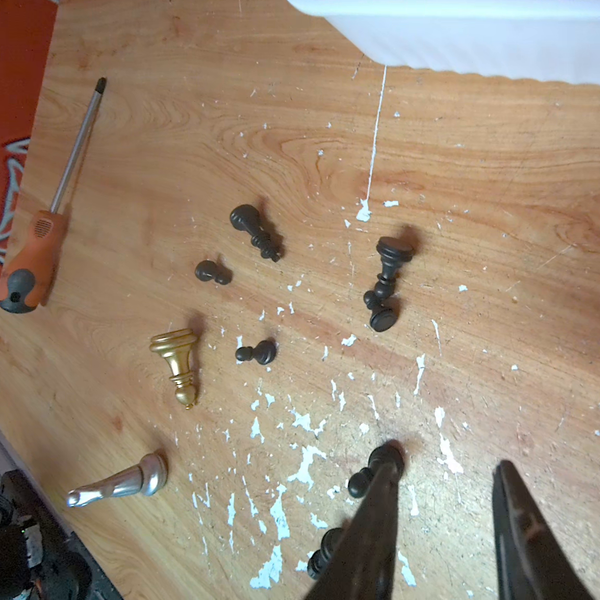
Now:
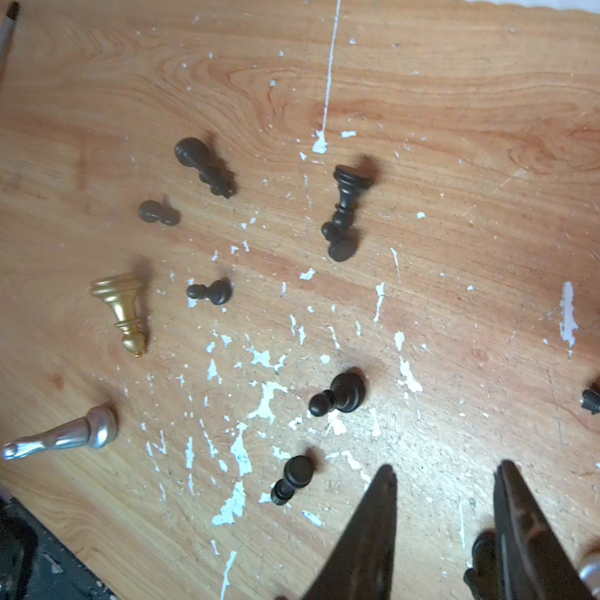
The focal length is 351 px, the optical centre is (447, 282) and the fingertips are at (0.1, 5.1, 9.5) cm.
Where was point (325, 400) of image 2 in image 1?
[364, 479]
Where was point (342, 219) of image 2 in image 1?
[384, 289]
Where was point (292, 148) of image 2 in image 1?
[337, 215]
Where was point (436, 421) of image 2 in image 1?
[478, 507]
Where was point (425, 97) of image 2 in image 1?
[468, 169]
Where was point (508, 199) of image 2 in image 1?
[554, 276]
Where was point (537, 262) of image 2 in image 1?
[587, 346]
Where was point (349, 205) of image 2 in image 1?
[391, 276]
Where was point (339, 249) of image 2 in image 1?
[380, 320]
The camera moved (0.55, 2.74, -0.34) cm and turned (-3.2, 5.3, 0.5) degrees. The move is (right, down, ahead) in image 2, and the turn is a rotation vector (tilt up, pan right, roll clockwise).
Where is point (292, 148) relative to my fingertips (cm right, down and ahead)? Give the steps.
Match in image 1: (337, 215)
Lens distortion: small, but non-square pixels can throw off triangulation
Estimated depth ≈ 22.7 cm
Right of the camera ≈ -10.0 cm
Down from the camera ≈ -8.1 cm
From the fingertips = (right, down, depth) - fingertips = (-10.0, -8.1, 22.7) - (0.1, 5.1, 9.5) = (-10.1, -13.2, 13.2) cm
Between the fingers? no
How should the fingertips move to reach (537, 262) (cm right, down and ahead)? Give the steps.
Match in image 1: (587, 346)
Lens distortion: small, but non-square pixels can throw off triangulation
Estimated depth ≈ 17.5 cm
Right of the camera = (x - centre x) · depth / focal length = (537 - 447) · 17.5 / 351 = 4.5 cm
Down from the camera = (y - centre y) · depth / focal length = (262 - 282) · 17.5 / 351 = -1.0 cm
From the fingertips = (right, down, depth) - fingertips = (4.5, -1.0, 17.5) - (0.1, 5.1, 9.5) = (4.4, -6.1, 8.0) cm
Between the fingers? no
